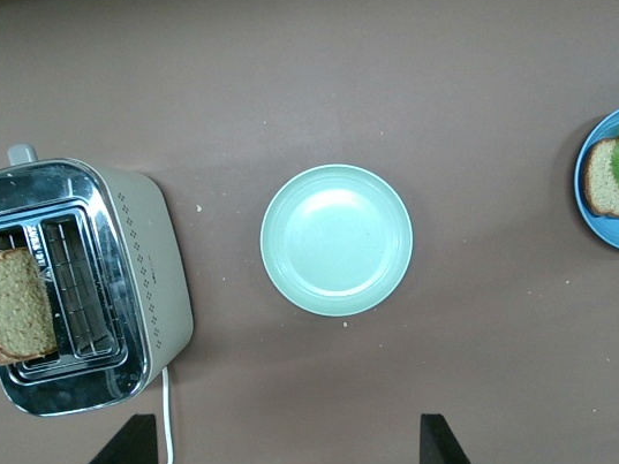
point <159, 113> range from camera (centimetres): 60
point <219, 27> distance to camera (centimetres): 60
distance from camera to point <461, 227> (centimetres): 60
